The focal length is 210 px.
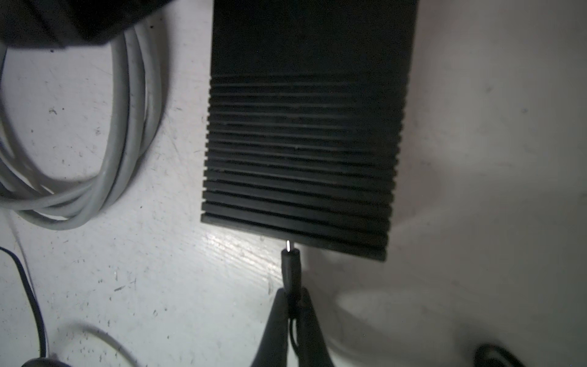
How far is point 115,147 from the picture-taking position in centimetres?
10.4

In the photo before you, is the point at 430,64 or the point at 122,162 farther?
the point at 122,162

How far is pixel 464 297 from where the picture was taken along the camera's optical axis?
0.078 m

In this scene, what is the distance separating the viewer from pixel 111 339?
14.0 centimetres

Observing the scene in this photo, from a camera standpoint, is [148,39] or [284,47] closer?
[284,47]

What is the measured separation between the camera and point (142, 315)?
13.0 cm

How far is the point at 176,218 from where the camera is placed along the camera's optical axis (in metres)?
0.116

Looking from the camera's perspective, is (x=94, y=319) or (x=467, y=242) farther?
(x=94, y=319)

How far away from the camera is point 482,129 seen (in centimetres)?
7.2

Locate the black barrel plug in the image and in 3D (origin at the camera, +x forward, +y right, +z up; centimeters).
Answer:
(290, 264), at (8.1, -0.1, -3.1)

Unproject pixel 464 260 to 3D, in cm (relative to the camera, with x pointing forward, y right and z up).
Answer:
(7.7, 6.4, -2.8)

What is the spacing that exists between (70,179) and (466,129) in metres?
0.226

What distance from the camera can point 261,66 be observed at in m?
0.074

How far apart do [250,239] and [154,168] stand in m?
0.069

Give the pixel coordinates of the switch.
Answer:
(302, 143)

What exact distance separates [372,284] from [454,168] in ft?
0.175

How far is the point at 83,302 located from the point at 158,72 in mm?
161

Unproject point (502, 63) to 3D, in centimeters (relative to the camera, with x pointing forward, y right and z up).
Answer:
(7.0, 7.1, 3.7)

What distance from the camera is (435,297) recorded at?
0.265ft
